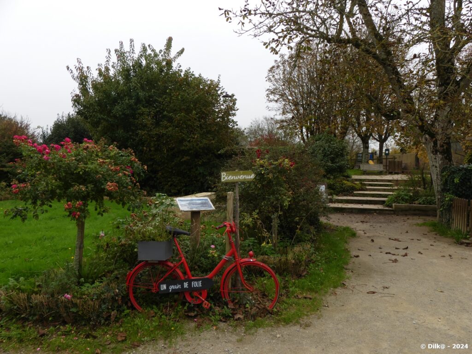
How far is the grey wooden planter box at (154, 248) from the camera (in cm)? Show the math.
Opposite edges: (137, 251), (172, 249)
True size ≈ 40.3 cm
Apparent size = sqrt((172 - 137)^2 + (251 - 249)^2) = 35 px
Focal length ≈ 330 px
Distance = focal length * true size / apparent size = 330 * 40.3 / 35 = 380.0 cm
